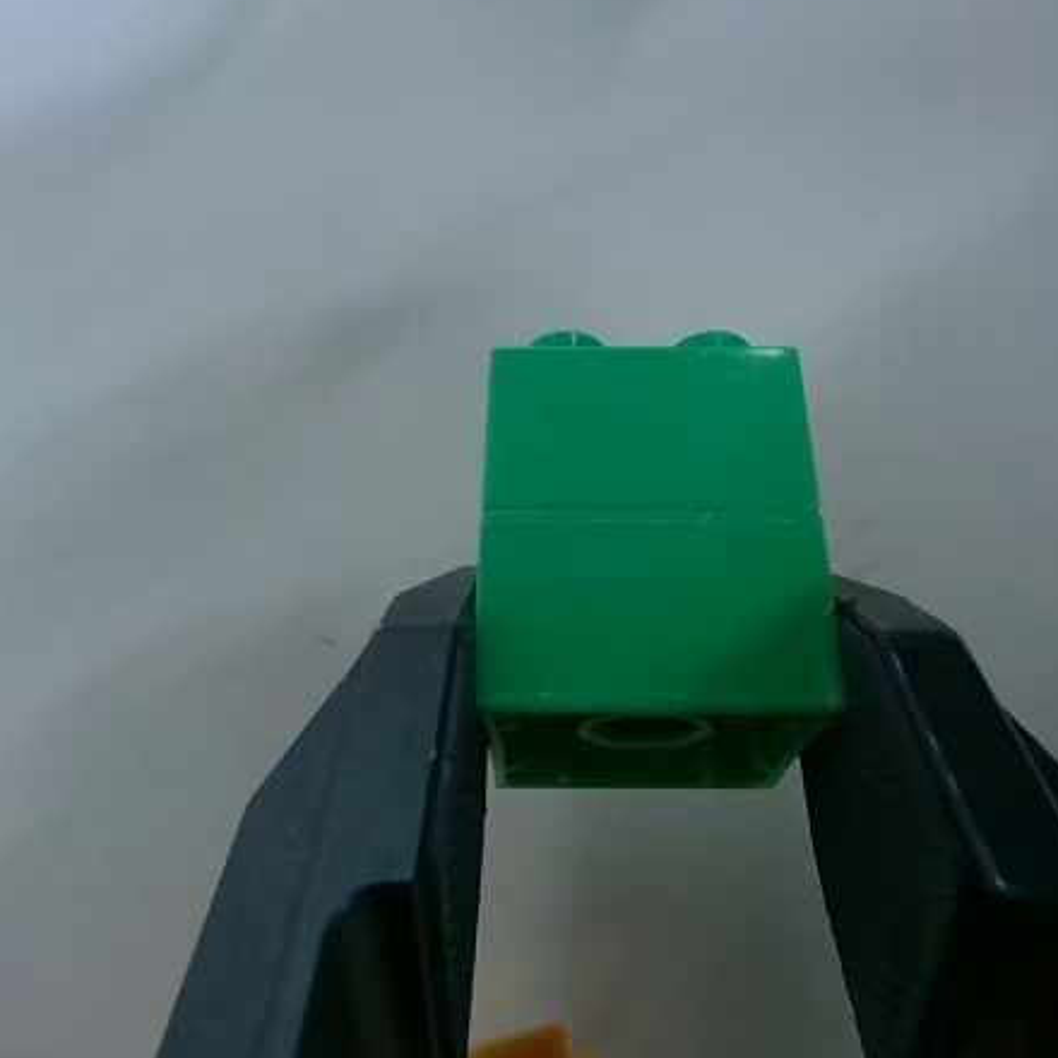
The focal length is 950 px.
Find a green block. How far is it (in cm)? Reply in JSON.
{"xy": [655, 587], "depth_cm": 8.3}
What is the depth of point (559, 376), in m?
0.095
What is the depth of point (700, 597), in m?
0.083
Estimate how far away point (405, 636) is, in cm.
7.6
